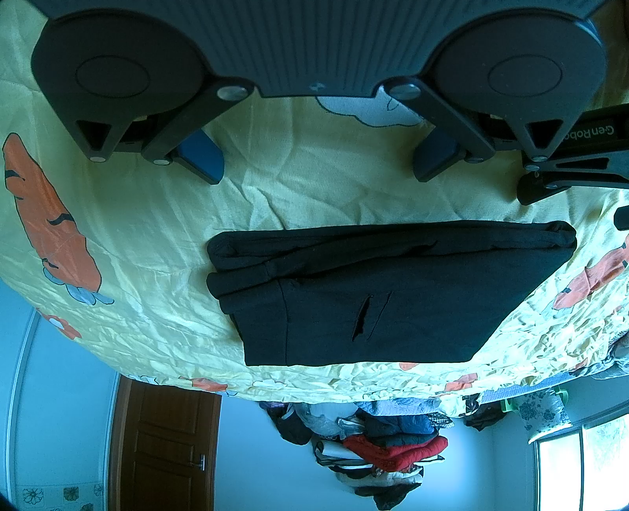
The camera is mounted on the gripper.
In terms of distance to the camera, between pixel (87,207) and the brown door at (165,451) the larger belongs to the brown door at (165,451).
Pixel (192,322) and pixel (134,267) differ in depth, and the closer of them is pixel (134,267).
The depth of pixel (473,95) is five centimetres.
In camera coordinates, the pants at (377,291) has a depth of twenty centimetres.
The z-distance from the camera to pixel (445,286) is twenty centimetres.
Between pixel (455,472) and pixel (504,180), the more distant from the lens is pixel (455,472).
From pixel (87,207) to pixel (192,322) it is eighteen centimetres.
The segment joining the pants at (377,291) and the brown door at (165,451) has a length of two hundred fifty-nine centimetres.
